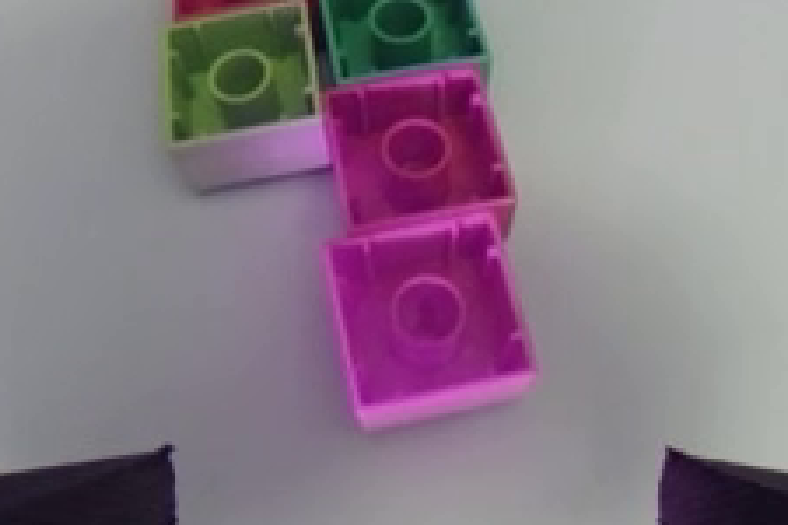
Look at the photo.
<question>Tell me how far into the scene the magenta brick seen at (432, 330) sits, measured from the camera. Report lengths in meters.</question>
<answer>~0.142 meters</answer>
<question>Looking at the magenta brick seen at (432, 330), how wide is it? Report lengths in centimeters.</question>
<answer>~3.2 centimeters</answer>
